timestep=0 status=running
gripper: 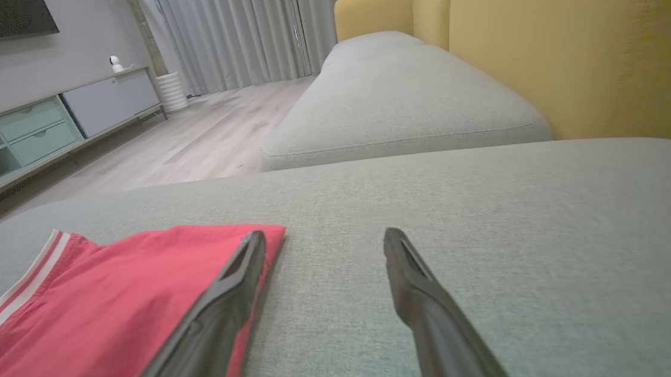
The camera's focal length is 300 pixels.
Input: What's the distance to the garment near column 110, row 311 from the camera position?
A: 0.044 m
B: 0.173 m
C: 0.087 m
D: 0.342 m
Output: B
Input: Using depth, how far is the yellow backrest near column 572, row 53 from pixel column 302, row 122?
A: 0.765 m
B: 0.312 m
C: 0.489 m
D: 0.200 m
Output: C
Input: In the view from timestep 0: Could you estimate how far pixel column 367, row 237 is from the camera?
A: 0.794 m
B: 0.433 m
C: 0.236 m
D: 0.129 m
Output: C
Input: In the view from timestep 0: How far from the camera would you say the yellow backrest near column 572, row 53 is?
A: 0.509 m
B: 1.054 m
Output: A
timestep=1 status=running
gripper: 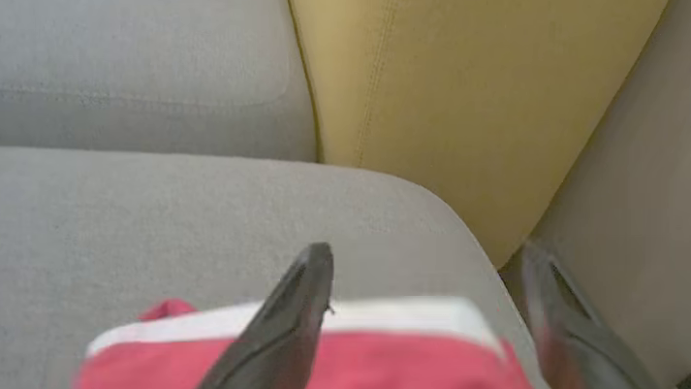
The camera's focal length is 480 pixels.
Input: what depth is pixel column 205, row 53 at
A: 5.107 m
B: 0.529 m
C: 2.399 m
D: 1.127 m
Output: B
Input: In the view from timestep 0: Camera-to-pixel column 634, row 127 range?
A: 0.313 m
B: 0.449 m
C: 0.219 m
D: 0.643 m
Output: B
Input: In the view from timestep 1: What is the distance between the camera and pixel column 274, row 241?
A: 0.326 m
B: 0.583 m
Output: A
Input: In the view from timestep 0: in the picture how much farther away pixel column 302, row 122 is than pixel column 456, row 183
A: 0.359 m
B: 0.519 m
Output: A
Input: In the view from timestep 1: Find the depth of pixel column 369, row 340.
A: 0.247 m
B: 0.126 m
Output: A
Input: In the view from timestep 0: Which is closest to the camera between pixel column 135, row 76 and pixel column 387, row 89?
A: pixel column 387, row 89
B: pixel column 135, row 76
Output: A
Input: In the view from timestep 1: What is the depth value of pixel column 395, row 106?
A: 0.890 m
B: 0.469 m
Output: B
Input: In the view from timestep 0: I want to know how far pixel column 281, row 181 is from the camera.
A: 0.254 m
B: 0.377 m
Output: B
